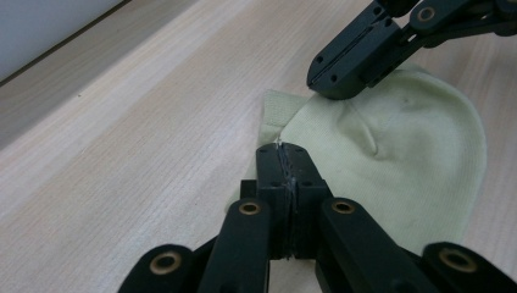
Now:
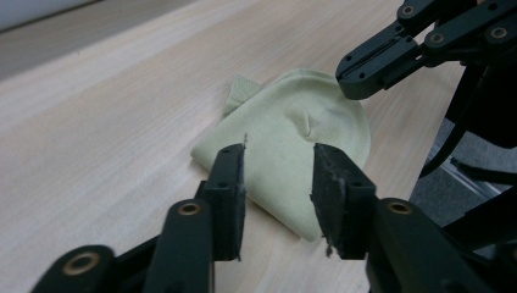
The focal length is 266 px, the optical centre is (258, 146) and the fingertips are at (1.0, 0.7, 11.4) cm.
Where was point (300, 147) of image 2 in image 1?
[370, 171]
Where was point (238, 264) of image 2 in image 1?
out of view
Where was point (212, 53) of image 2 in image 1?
[233, 59]
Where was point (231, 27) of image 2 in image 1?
[250, 19]
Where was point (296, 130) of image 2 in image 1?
[359, 149]
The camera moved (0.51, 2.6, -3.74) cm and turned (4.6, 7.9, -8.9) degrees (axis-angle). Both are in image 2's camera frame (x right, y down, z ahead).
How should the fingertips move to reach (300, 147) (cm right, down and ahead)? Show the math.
Match in image 1: (370, 171)
Lens distortion: small
Without the rotation = (370, 171) rotated by (-4.6, -7.9, 8.9) degrees = (324, 205)
Parallax in y = 205 - 147 = 58 px
Pixels from centre = 205 - 146 = 59 px
Depth = (focal length * move down - pixels from centre * move ahead) / parallax = (266 * 2.6 - 59 * (-3.74)) / 58 = (691.6 - (-220.66)) / 58 = 912.26 / 58 = 15.7 cm
Right of the camera = (x - centre x) * depth / focal length = (300 - 258) * 15.7 / 266 = 2.5 cm
Down from the camera = (y - centre y) * depth / focal length = (147 - 146) * 15.7 / 266 = 0.1 cm
Offset = (right, down, depth) - fingertips = (2.5, 0.1, 15.7) - (1.0, 0.7, 11.4) = (1.5, -0.6, 4.3) cm
Would the fingertips close on that exact spot? no
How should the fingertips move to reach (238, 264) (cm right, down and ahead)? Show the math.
Match in image 1: out of view, so can't triangulate
Depth ~ 12.8 cm
Right of the camera = (x - centre x) * depth / focal length = (238 - 258) * 12.8 / 266 = -1.0 cm
Down from the camera = (y - centre y) * depth / focal length = (264 - 146) * 12.8 / 266 = 5.7 cm
Offset = (right, down, depth) - fingertips = (-1.0, 5.7, 12.8) - (1.0, 0.7, 11.4) = (-2.0, 5.0, 1.4) cm
Would the fingertips close on that exact spot? no
